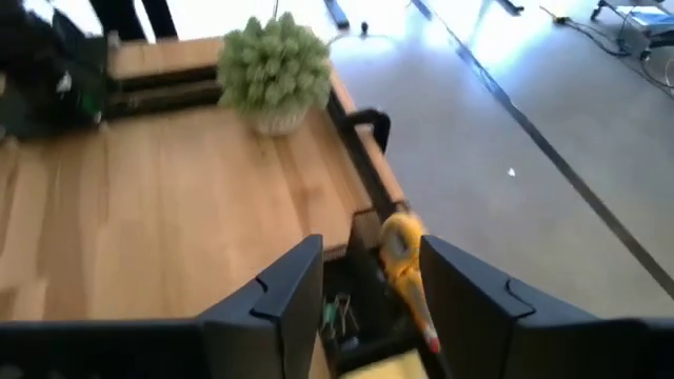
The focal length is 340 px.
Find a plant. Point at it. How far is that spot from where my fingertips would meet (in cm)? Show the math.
Where the fingertips would meet: pixel (377, 248), depth ≈ 10.9 cm
Plant: pixel (272, 64), depth ≈ 38.9 cm
Ahead = object depth − fingertip depth = 38.9 − 10.9 = 28.0 cm
Right of the fingertips ≈ -9.2 cm
Down from the fingertips ≈ -16.1 cm
Straight-line distance = √(ahead² + right² + down²) = √(28.0² + (-9.2)² + (-16.1)²) = 33.6 cm
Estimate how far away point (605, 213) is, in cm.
153.2
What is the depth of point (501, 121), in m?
1.830
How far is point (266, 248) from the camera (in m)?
0.390
